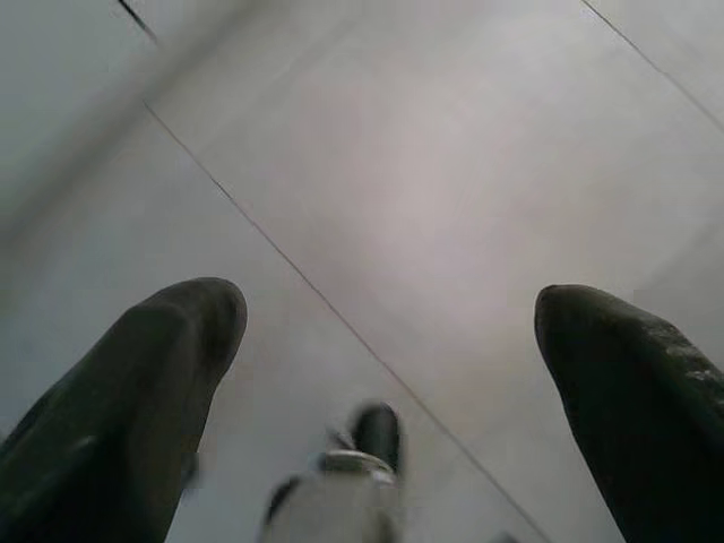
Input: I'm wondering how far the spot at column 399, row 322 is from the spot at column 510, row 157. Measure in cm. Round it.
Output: About 28 centimeters
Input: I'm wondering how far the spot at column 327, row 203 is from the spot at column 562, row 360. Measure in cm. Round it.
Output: About 58 centimeters
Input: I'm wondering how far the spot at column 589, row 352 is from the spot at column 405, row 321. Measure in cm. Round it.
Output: About 57 centimeters
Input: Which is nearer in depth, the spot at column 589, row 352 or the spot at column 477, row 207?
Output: The spot at column 589, row 352
